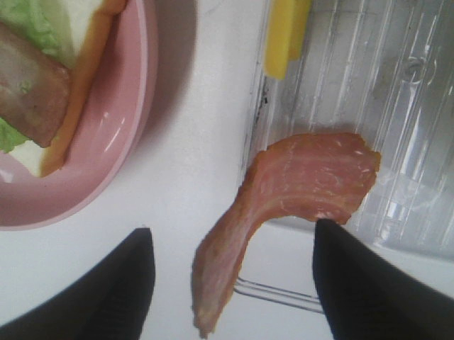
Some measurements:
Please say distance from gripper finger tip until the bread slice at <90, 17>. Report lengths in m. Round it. 0.12
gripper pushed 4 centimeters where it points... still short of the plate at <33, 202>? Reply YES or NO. YES
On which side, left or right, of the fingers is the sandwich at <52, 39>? left
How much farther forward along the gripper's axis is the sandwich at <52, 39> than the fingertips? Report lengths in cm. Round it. 7
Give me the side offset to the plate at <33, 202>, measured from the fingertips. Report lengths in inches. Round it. 4 left
